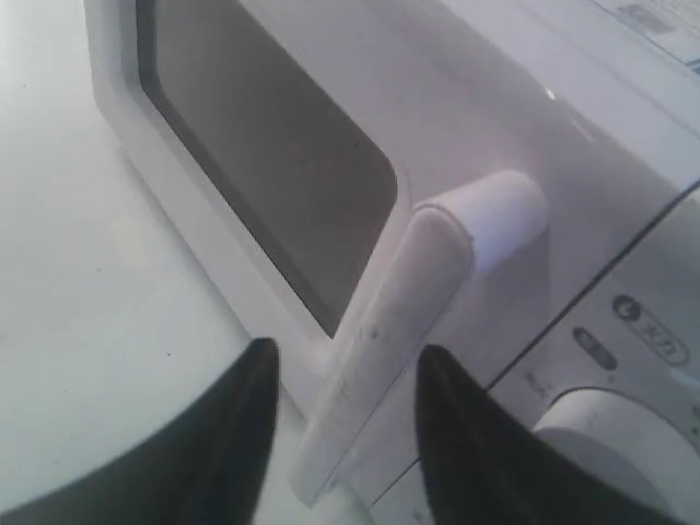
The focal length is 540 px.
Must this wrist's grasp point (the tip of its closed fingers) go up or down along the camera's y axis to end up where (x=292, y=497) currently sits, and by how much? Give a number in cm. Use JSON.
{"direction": "down", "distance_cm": 10.1}

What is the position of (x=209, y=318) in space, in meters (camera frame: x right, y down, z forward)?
(-0.085, 0.048, 0.330)

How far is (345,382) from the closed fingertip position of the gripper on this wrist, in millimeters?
54

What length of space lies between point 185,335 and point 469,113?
0.24 meters

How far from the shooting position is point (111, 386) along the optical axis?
0.29 m

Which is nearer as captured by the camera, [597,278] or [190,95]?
[597,278]

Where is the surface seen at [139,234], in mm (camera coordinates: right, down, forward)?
(-139, -4, 360)

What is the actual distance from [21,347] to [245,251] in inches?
5.45

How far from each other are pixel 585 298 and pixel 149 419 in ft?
0.79

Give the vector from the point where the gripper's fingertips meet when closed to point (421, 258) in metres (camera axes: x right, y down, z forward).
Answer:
(0.017, -0.028, 0.001)

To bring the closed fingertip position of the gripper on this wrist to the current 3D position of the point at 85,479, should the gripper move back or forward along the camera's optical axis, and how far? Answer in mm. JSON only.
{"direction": "back", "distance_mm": 54}

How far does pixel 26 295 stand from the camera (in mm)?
318

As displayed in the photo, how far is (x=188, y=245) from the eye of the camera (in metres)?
0.33

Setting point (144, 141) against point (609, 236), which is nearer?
point (609, 236)

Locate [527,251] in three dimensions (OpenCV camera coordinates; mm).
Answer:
(44, 3, 134)

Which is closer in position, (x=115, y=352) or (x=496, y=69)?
(x=496, y=69)

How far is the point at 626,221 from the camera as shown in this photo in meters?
0.11

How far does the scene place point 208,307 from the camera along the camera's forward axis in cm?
33.5

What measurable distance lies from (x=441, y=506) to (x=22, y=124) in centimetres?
41.9

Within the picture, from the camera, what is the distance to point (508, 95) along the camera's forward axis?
0.13 m

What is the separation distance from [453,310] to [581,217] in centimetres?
3.5

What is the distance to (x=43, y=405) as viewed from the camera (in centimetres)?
28.3

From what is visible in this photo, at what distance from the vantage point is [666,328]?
115 millimetres

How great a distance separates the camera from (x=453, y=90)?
13.9cm

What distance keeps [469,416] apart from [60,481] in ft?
0.83
